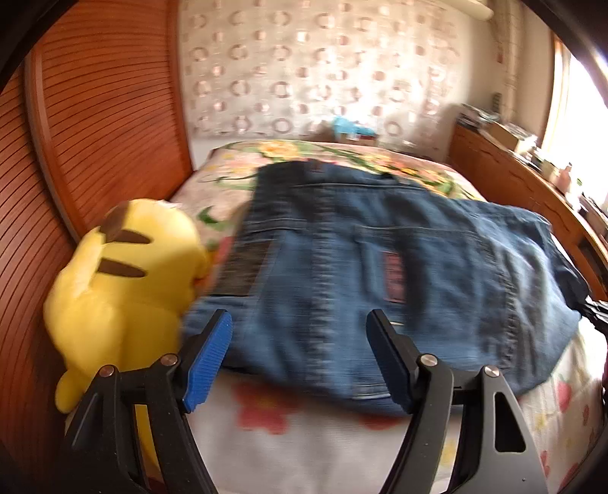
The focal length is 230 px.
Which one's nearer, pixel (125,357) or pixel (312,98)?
Pixel (125,357)
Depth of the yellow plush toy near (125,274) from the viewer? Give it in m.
0.289m
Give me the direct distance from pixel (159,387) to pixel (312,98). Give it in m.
1.873m
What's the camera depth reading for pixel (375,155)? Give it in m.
1.097m
